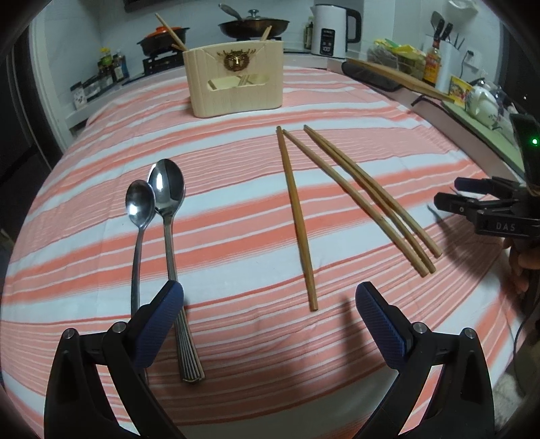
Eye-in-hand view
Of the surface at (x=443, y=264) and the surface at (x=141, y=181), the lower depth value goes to the surface at (x=443, y=264).
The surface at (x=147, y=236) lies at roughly 6.3 inches from the camera.
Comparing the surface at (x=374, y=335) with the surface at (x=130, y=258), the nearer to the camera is the surface at (x=374, y=335).
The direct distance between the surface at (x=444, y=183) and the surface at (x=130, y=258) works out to 14.5 inches.
